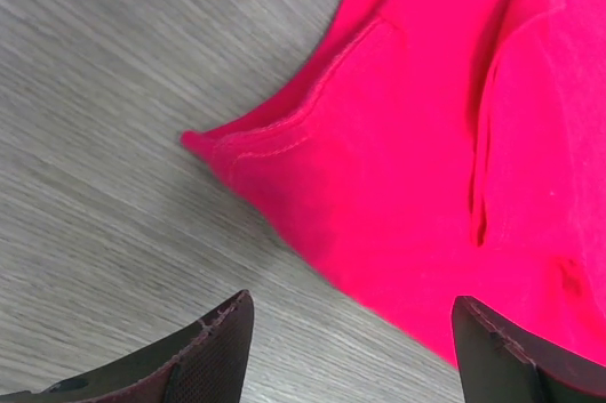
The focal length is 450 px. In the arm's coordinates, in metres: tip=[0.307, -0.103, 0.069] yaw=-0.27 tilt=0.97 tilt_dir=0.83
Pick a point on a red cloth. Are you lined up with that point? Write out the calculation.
Red cloth: pixel (499, 140)
Where the gripper would land if it went straight down: (284, 288)
Error right in the image ≈ 0.125 m
Error up in the image ≈ 0.075 m
Image right, in the arm's axes = (cos(yaw), sin(yaw)) = (cos(-0.27), sin(-0.27)) = (0.964, -0.267)
Image up, in the arm's axes = (-sin(yaw), cos(yaw)) = (0.267, 0.964)
Move = error right · image right + error up · image up = 0.125 · (0.964, -0.267) + 0.075 · (0.267, 0.964) = (0.141, 0.039) m
Goal = tip + move = (0.307, -0.103) + (0.141, 0.039) = (0.448, -0.064) m
Length of the move = √(0.141² + 0.039²) = 0.146 m
Lined up (within 0.02 m)? 0.146 ≥ 0.02, so no
